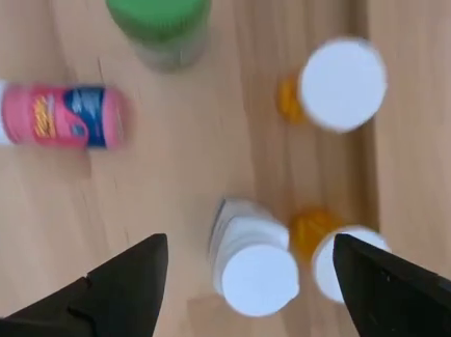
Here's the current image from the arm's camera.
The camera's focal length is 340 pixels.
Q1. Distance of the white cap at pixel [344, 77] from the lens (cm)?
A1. 16.7 centimeters.

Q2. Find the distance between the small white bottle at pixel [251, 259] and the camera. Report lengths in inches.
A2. 6.4 inches.

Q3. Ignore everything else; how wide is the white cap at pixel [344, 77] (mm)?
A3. 44 millimeters.

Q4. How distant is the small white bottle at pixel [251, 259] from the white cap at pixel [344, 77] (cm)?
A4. 10.1 centimeters.

